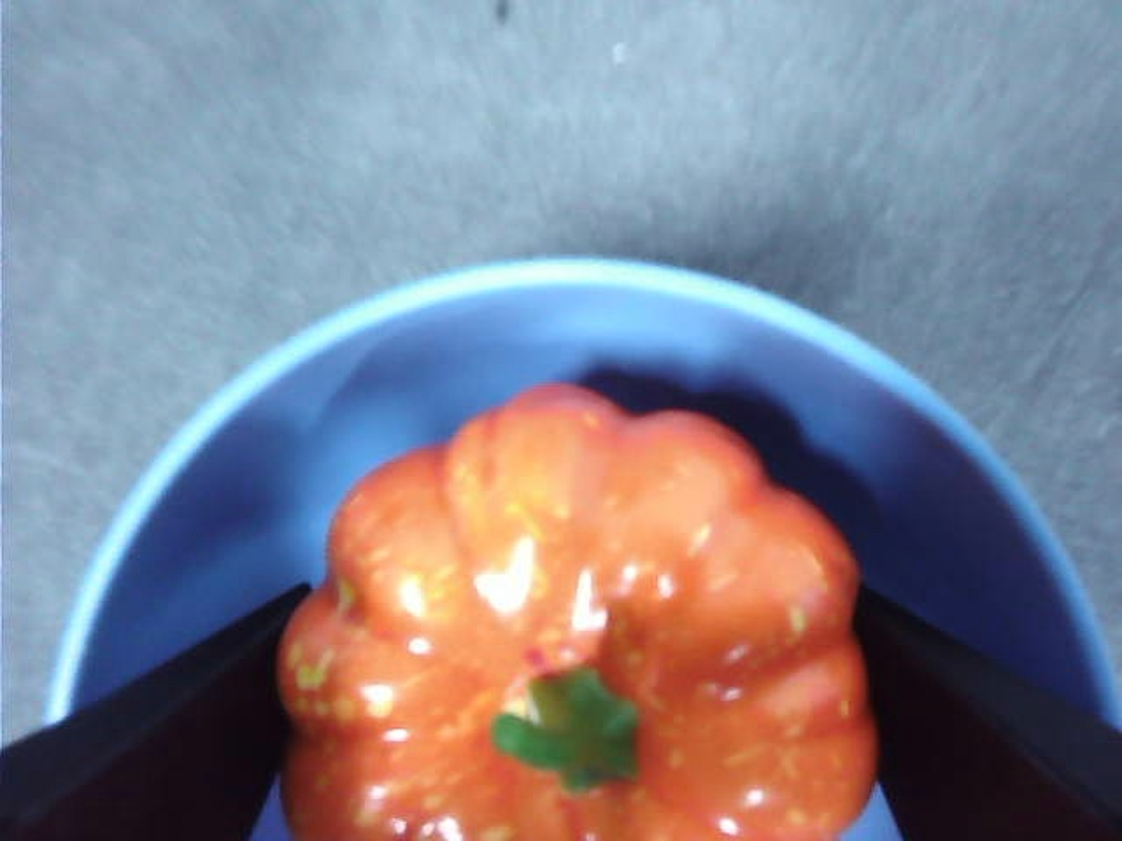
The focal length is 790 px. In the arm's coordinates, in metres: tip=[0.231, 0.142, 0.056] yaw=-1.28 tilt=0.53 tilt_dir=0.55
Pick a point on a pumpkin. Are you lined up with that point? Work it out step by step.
Pumpkin: at (577, 614)
Spot straight below the gripper: (581, 607)
Error right in the image ≈ 0.005 m
Error up in the image ≈ 0.002 m
Image right, in the arm's axes = (cos(yaw), sin(yaw)) = (cos(-1.28), sin(-1.28)) = (0.287, -0.958)
Image up, in the arm's axes = (-sin(yaw), cos(yaw)) = (0.958, 0.287)
Move = error right * image right + error up * image up = 0.005 * (0.287, -0.958) + 0.002 * (0.958, 0.287) = (0.003, -0.004) m
Goal = tip + move = (0.231, 0.142) + (0.003, -0.004) = (0.234, 0.138) m
Length of the move = sqrt(0.003^2 + (-0.004)^2) = 0.005 m
Lined up (within 0.02 m)? 0.005 < 0.02, so yes
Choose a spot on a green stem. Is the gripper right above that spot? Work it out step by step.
Green stem: at (570, 726)
Spot straight below the gripper: (581, 607)
Error right in the image ≈ 0.003 m
Error up in the image ≈ -0.010 m
Image right, in the arm's axes = (cos(yaw), sin(yaw)) = (cos(-1.28), sin(-1.28)) = (0.287, -0.958)
Image up, in the arm's axes = (-sin(yaw), cos(yaw)) = (0.958, 0.287)
Move = error right * image right + error up * image up = 0.003 * (0.287, -0.958) + (-0.010) * (0.958, 0.287) = (-0.009, -0.006) m
Goal = tip + move = (0.231, 0.142) + (-0.009, -0.006) = (0.222, 0.136) m
Length of the move = sqrt((-0.009)^2 + (-0.006)^2) = 0.011 m
Lined up (within 0.02 m)? 0.011 < 0.02, so yes
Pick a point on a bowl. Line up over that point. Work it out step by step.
Bowl: at (211, 510)
Spot straight below the gripper: (581, 607)
Error right in the image ≈ -0.051 m
Error up in the image ≈ 0.014 m
Image right, in the arm's axes = (cos(yaw), sin(yaw)) = (cos(-1.28), sin(-1.28)) = (0.287, -0.958)
Image up, in the arm's axes = (-sin(yaw), cos(yaw)) = (0.958, 0.287)
Move = error right * image right + error up * image up = -0.051 * (0.287, -0.958) + 0.014 * (0.958, 0.287) = (-0.001, 0.053) m
Goal = tip + move = (0.231, 0.142) + (-0.001, 0.053) = (0.230, 0.195) m
Length of the move = sqrt((-0.001)^2 + 0.053^2) = 0.053 m
Lined up before moving (within 0.02 m)? 0.053 >= 0.02, so no
